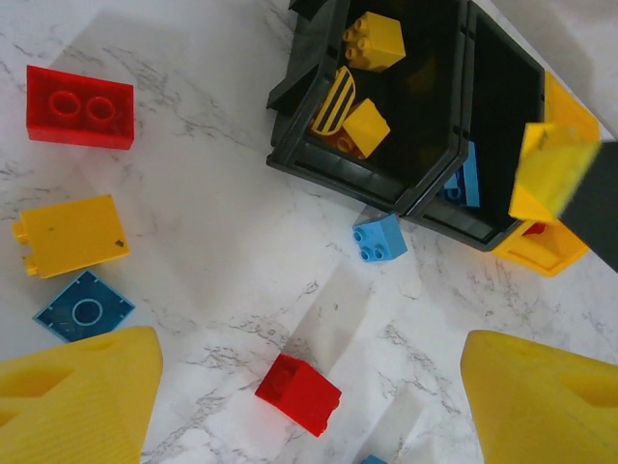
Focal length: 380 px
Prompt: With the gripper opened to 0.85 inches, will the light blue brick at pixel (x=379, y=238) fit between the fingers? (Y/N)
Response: N.

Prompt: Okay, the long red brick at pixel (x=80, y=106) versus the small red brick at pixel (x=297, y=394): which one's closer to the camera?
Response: The long red brick.

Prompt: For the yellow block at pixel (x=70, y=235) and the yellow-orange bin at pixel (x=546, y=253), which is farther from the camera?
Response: The yellow-orange bin.

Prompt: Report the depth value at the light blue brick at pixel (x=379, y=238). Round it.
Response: 11 inches.

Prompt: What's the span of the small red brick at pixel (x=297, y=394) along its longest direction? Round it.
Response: 2 inches.

